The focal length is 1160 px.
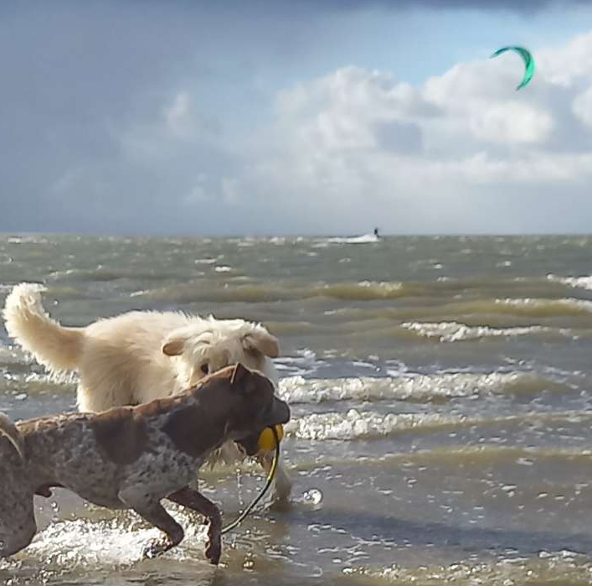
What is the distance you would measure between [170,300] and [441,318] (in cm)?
720

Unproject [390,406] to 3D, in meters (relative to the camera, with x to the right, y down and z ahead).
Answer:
(0.86, 1.03, 10.62)

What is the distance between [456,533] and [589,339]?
9585mm

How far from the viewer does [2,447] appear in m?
5.53

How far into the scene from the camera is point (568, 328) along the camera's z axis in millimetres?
17333

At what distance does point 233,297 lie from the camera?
974 inches

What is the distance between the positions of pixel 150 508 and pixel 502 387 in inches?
249

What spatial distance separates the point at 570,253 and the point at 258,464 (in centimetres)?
4459

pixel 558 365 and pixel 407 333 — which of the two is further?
pixel 407 333

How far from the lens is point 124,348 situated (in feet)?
25.7

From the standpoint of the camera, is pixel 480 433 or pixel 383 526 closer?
pixel 383 526

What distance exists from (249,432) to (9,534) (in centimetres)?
128

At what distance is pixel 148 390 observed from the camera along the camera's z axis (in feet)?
24.6

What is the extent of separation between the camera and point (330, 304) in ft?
74.3

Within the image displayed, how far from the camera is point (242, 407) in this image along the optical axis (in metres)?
5.79

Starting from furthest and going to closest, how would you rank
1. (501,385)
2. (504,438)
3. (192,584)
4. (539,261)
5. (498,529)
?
1. (539,261)
2. (501,385)
3. (504,438)
4. (498,529)
5. (192,584)

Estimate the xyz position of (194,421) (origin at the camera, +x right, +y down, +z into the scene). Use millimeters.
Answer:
(-501, 633, 5719)

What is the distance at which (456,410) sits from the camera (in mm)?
10304

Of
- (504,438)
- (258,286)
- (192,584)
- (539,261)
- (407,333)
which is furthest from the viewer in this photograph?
(539,261)

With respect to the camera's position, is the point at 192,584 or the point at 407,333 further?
the point at 407,333

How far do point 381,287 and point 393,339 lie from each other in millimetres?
11282

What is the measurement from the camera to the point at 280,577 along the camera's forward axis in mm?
5705

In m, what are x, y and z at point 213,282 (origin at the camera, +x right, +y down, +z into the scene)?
(-2.09, -0.27, 29.29)
